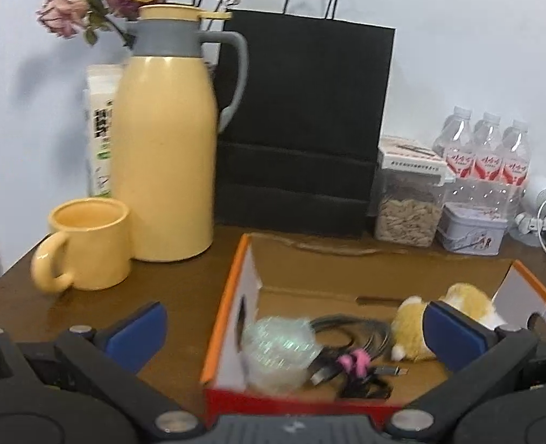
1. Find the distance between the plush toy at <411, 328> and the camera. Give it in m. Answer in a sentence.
I'd say 0.345 m.
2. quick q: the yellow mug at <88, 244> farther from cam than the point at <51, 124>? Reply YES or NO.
NO
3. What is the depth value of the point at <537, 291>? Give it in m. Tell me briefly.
Depth: 0.366 m.
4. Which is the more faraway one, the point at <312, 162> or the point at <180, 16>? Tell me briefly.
The point at <312, 162>, I'd say.
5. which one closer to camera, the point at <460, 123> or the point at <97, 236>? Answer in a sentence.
The point at <97, 236> is in front.
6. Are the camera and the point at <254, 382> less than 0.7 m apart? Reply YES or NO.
YES
